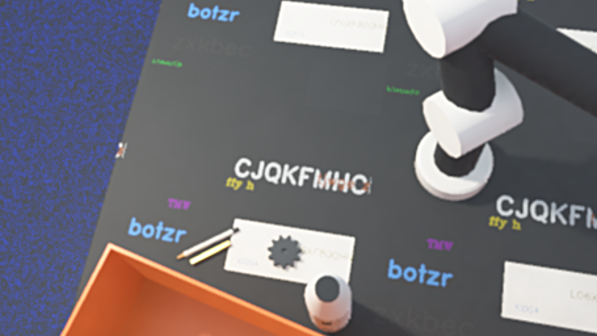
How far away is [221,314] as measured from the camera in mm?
968

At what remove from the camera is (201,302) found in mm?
975

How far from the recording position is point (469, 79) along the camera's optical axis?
2.561ft

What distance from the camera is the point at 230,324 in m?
0.96

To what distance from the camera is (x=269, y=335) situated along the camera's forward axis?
95.3cm

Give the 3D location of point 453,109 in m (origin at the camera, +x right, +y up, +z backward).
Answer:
(0.178, 0.068, -0.817)

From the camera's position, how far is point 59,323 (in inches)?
75.56

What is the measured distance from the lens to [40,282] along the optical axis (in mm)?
1965

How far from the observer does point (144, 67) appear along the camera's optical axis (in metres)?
1.12

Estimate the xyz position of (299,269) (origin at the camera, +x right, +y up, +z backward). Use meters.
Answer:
(0.001, -0.142, -0.986)

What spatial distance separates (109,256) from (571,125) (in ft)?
2.22
